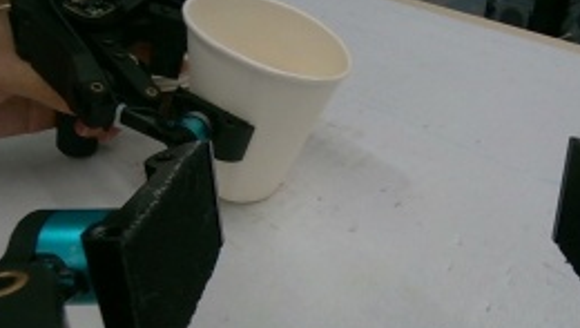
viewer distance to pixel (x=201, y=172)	4 inches
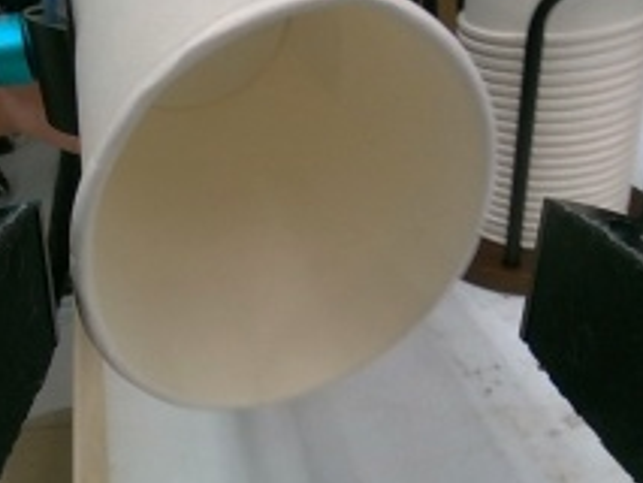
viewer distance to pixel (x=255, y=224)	6 inches
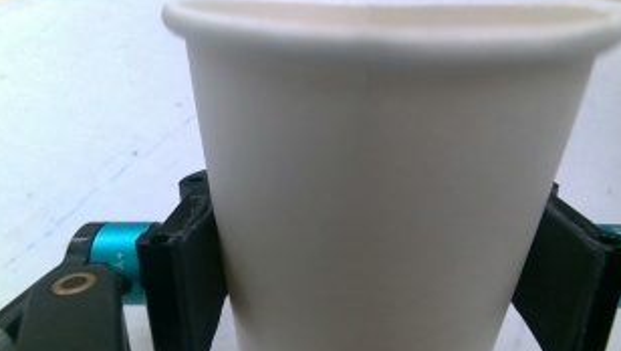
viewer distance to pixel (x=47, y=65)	10 inches
